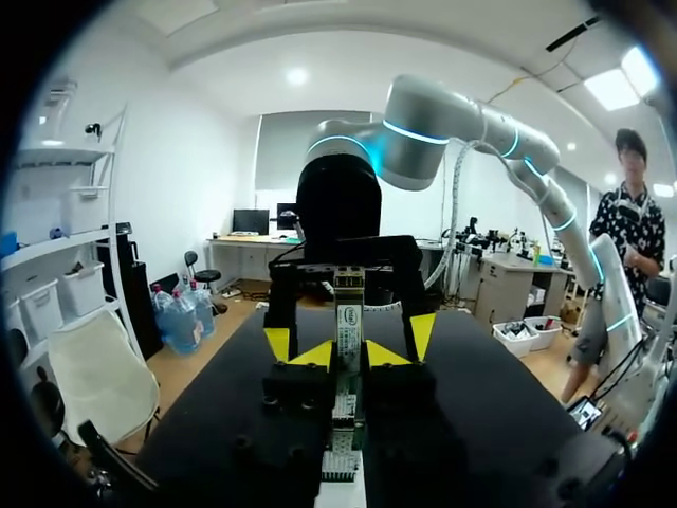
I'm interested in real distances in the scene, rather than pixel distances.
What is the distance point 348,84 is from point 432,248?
84.63 inches

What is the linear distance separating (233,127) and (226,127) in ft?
0.531

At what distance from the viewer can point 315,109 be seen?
2.664 meters

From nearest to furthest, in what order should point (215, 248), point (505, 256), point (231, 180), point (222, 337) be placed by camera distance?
point (222, 337)
point (505, 256)
point (215, 248)
point (231, 180)

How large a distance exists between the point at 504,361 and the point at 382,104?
120.24 inches

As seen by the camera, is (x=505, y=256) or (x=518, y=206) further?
(x=518, y=206)

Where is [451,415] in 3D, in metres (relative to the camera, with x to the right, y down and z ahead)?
(0.164, 0.251, 0.263)

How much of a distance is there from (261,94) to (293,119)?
718 millimetres

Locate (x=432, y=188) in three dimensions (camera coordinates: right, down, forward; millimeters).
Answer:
(1161, -972, 2839)

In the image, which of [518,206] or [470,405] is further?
[518,206]

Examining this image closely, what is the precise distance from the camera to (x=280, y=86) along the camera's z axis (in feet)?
6.379

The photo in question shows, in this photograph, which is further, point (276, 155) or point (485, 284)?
point (276, 155)

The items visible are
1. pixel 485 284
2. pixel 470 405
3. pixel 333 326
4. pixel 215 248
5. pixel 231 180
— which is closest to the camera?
pixel 470 405

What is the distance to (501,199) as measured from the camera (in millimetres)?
2700

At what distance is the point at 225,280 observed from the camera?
9.387 feet

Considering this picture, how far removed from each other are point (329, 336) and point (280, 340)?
0.392 meters

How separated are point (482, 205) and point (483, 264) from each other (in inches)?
55.63

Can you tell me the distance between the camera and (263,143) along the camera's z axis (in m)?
2.843

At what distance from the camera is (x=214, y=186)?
2.424m

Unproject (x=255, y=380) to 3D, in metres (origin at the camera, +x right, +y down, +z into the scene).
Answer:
(-0.169, 0.221, 0.335)

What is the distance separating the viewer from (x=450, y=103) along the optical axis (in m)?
0.209

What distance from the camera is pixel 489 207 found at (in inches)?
108.38

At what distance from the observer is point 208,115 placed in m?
1.924
